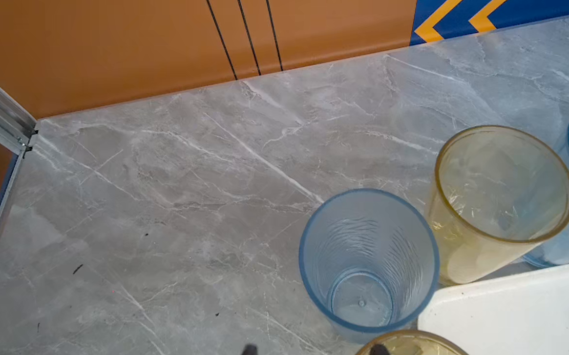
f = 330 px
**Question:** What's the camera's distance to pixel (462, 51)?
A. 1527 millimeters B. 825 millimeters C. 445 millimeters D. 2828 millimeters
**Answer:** C.

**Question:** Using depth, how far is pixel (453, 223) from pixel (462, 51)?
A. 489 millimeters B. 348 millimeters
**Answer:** B.

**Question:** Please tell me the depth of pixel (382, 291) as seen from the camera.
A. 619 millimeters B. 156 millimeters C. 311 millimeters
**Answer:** C.

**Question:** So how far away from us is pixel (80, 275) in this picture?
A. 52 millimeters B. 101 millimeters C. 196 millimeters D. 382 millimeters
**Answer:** D.

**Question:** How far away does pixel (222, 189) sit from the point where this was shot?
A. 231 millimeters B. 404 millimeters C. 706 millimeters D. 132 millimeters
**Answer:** B.

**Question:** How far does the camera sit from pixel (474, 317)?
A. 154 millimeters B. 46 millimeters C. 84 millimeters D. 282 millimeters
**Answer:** D.

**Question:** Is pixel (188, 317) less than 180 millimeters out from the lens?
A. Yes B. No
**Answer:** B.

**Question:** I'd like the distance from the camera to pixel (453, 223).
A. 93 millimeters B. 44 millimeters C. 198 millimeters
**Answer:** C.

